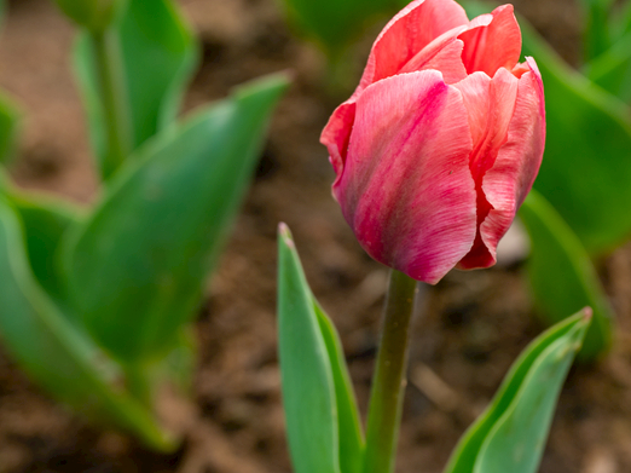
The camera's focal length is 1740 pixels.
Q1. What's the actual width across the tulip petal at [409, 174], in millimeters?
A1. Approx. 27 millimeters

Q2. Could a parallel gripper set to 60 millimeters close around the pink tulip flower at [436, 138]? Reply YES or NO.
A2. YES

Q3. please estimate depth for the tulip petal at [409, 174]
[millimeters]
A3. Approx. 351 millimeters

